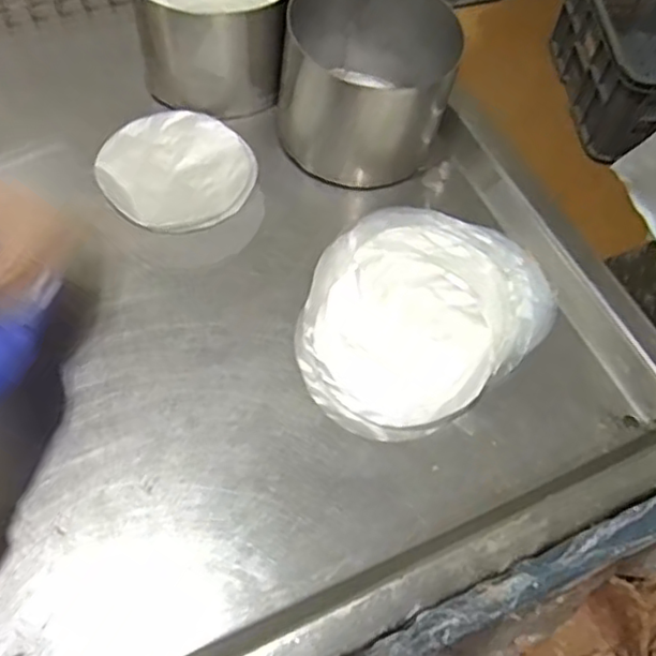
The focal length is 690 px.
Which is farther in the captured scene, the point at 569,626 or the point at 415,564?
the point at 569,626

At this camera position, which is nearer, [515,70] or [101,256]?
[101,256]

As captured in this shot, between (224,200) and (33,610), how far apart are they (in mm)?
324

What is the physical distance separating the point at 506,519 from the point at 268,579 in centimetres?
15.4

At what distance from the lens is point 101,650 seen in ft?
1.329

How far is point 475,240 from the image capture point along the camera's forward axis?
54.7 centimetres

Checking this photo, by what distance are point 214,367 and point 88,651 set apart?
19.4 cm

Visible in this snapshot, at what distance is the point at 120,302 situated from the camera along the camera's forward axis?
0.516 m

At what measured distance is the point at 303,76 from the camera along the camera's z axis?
551 millimetres

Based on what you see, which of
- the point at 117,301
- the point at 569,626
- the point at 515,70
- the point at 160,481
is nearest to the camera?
the point at 160,481

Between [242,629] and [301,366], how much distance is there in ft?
0.581

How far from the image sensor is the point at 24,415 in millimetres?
469

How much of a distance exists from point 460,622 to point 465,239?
28.4 cm

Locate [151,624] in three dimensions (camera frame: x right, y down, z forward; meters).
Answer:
(-0.105, 0.177, 0.414)

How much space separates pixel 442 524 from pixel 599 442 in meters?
0.131

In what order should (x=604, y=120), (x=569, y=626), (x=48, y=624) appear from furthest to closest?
(x=604, y=120)
(x=569, y=626)
(x=48, y=624)

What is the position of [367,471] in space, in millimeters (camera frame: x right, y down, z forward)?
(27, 97, 469)

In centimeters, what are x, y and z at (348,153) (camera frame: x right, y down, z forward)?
(1.7, -14.4, 57.1)

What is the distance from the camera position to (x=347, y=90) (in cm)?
53.5

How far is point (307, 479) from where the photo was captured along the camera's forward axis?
1.518 feet

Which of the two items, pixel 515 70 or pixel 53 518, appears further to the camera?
pixel 515 70

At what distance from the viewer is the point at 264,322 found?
0.514 meters

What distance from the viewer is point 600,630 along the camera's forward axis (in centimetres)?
60.2
